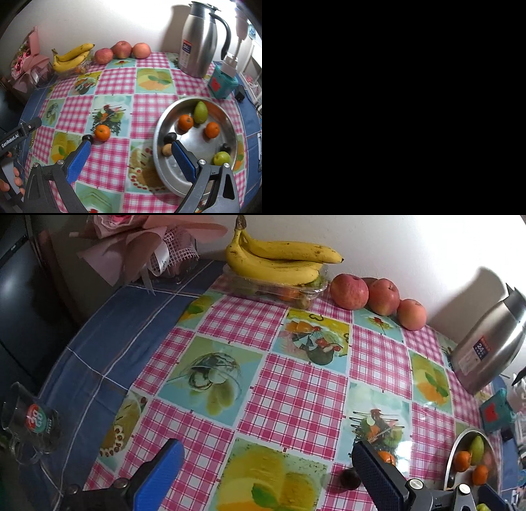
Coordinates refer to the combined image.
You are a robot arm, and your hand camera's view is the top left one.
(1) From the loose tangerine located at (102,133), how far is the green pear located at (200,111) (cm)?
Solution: 22.7 centimetres.
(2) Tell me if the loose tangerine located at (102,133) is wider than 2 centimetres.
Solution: Yes.
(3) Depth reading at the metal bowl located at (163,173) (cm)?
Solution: 15.1 centimetres.
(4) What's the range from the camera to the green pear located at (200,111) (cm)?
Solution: 19.0 centimetres.
